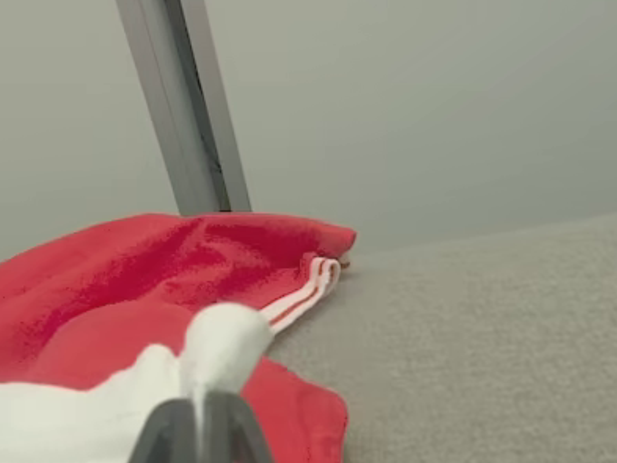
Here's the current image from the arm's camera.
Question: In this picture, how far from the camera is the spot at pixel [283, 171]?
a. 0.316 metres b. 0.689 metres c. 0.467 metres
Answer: b.

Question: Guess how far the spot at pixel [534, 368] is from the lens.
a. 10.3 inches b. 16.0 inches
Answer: a.

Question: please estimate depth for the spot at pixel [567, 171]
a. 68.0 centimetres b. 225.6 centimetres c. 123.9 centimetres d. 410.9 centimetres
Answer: a.

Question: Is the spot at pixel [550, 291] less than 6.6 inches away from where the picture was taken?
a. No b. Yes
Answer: a.

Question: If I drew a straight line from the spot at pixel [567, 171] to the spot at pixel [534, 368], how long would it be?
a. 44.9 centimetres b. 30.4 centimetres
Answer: a.

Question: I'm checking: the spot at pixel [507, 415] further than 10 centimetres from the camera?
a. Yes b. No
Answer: a.

